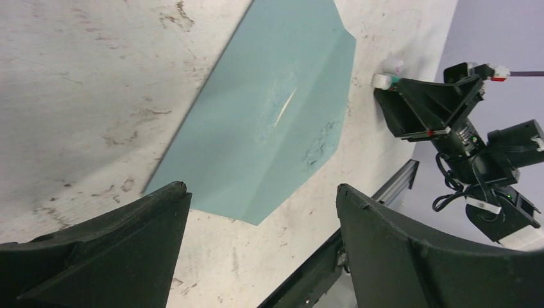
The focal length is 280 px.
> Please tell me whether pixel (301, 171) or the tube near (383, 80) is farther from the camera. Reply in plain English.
The tube near (383, 80) is further.
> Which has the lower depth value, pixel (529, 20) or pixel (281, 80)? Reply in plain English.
Pretty sure it's pixel (281, 80).
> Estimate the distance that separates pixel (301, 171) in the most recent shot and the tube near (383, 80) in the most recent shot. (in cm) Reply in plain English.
roughly 17.4 centimetres
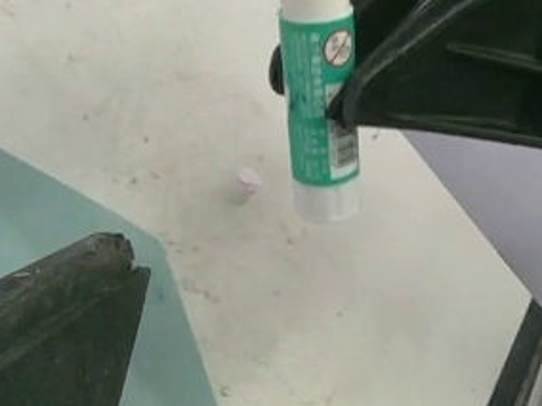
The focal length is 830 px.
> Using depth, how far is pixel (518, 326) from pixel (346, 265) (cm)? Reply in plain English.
Somewhere around 23.5 centimetres.
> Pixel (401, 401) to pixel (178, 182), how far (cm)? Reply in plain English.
~23.3 centimetres
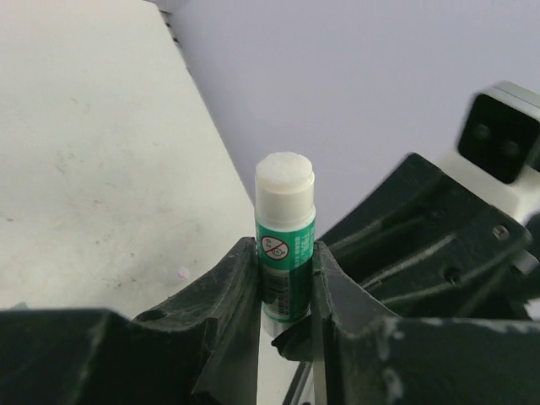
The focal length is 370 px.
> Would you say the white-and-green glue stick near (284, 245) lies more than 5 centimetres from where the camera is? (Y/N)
Y
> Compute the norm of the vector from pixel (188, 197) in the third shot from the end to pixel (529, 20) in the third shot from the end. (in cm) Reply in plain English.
Looks like 69.3 centimetres.
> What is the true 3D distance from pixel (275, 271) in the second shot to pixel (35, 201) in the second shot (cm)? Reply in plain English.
Looks like 18.1 centimetres.
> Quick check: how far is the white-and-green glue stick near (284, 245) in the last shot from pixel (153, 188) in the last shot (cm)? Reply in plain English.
Looks like 43.3 centimetres.
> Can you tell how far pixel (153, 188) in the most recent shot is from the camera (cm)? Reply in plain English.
Its depth is about 51.3 centimetres.
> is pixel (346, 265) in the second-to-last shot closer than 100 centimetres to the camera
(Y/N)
Y
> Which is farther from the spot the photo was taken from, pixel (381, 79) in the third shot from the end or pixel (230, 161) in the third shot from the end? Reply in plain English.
Probably pixel (381, 79) in the third shot from the end.
